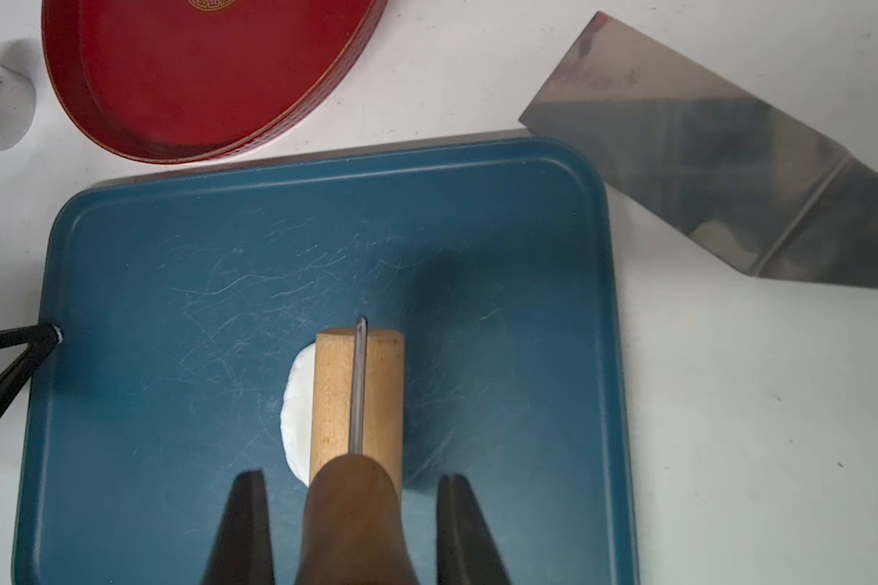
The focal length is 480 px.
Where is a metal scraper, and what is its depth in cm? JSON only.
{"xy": [753, 184], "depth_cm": 23.1}
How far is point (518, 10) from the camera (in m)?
0.283
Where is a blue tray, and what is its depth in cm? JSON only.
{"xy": [201, 270], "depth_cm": 31.7}
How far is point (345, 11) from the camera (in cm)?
31.4
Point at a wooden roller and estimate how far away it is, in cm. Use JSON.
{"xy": [335, 347], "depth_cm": 19.5}
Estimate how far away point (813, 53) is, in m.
0.232
